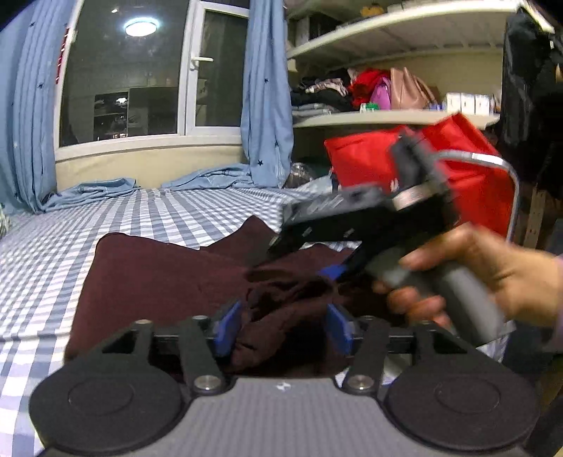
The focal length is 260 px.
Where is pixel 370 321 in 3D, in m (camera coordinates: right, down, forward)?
(0.034, 0.031, 0.098)

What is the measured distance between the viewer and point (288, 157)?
1.30 m

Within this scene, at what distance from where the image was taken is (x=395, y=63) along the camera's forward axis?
112.7cm

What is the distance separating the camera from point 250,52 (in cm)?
120.3

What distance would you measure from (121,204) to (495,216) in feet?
4.12

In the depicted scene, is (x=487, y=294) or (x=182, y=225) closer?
(x=487, y=294)

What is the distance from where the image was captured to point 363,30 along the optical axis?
2.886 feet

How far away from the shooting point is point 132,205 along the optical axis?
2.921ft

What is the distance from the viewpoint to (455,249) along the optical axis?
0.531 feet

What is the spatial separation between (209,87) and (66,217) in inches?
45.20

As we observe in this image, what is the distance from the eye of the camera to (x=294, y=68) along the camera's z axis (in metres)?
1.52

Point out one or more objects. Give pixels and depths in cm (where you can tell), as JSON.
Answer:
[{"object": "red bag", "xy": [373, 162], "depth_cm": 70.0}, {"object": "dark maroon garment", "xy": [158, 278]}, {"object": "window", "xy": [130, 77]}, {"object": "metal rail", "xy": [516, 197]}, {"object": "blue-and-white checked bed", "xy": [148, 214], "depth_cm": 74.0}]

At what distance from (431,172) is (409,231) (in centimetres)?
4.9

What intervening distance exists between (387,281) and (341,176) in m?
0.71

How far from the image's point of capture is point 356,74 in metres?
1.14

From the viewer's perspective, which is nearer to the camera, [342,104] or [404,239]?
[404,239]

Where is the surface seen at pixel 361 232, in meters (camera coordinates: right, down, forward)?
(0.057, -0.008, 0.190)

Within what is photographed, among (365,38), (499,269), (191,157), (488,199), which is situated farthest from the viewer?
(191,157)
